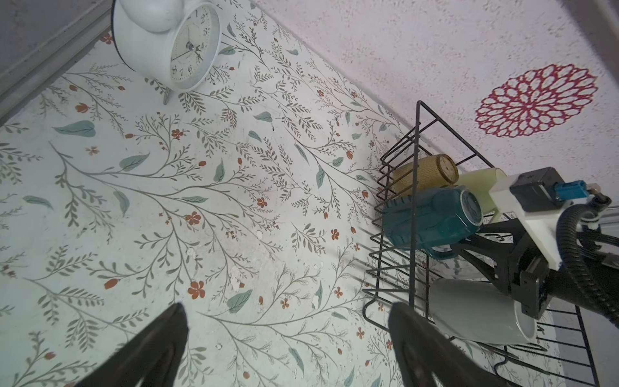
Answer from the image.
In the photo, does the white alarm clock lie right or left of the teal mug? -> left
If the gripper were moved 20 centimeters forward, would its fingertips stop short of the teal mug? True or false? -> false
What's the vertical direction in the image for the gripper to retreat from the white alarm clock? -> down
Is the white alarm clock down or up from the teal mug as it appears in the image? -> up
